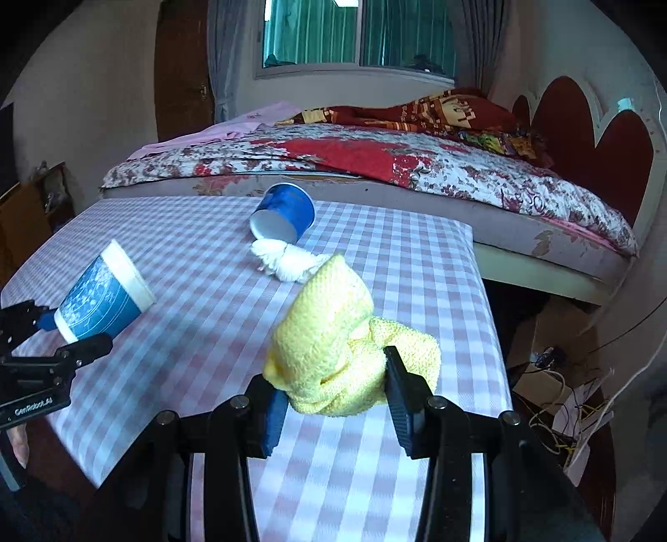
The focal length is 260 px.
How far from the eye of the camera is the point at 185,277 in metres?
0.295

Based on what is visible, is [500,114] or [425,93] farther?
[425,93]

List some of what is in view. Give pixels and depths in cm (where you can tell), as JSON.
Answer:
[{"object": "floral cover", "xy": [375, 166], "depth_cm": 48.9}, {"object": "red heart-shaped headboard", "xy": [584, 137]}, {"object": "white crumpled tissue", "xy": [287, 259], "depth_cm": 26.8}, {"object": "dark blue cup", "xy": [286, 213], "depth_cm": 29.5}, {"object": "crumpled yellow cloth", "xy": [334, 350], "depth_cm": 7.7}]

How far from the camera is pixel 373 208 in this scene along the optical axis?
444mm

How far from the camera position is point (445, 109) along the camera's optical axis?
0.982 meters

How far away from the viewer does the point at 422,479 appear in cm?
12.9

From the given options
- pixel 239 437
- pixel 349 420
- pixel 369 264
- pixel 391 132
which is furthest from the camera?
pixel 391 132

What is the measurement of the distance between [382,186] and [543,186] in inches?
16.66

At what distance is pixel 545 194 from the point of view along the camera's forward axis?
433mm

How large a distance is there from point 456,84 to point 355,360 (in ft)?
6.868

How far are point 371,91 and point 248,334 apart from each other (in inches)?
76.01

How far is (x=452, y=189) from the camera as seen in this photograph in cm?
45.7

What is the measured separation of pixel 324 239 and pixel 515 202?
1.418 ft

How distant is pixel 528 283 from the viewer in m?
0.561

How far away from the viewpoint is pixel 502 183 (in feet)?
1.479

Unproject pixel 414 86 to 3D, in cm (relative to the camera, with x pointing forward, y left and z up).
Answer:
(135.4, -56.7, 144.1)

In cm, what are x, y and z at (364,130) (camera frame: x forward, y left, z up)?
(86.8, -11.2, 61.3)

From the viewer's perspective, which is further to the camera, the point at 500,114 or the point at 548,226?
the point at 500,114
